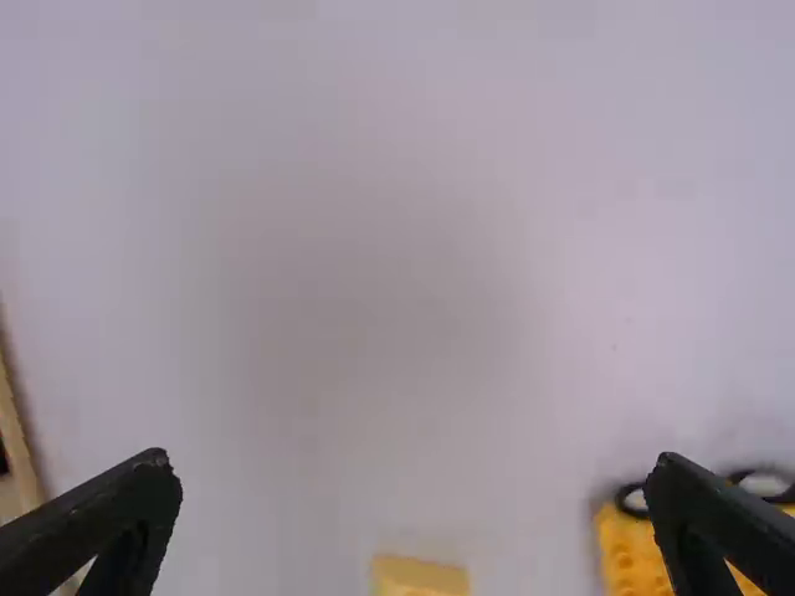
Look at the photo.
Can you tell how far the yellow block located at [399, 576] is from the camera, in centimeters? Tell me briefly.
Somewhere near 23 centimetres.
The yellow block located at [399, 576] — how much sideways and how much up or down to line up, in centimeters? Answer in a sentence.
Adjust 0 centimetres to the left and 15 centimetres down.
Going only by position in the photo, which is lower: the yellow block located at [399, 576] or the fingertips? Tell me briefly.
The yellow block located at [399, 576] is lower in the photo.
